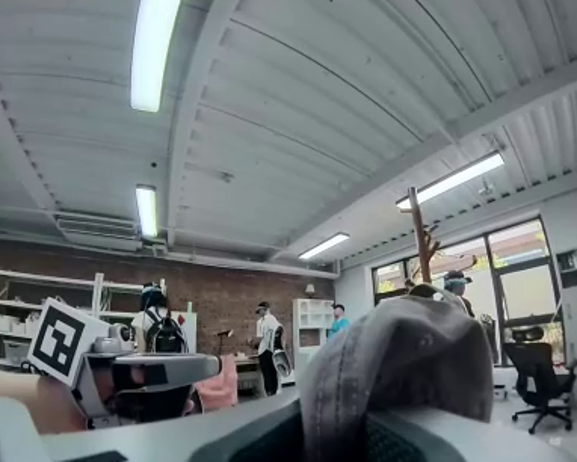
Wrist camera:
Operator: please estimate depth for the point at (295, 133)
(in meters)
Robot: ~2.095 m
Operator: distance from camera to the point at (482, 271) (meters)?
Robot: ~2.719 m
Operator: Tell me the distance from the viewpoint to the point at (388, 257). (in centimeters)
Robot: ~432.0 cm
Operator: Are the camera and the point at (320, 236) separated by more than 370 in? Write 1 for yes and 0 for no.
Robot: 0
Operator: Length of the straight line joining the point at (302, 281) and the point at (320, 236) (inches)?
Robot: ~56.3 in
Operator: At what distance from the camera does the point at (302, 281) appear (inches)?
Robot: ~202.2 in
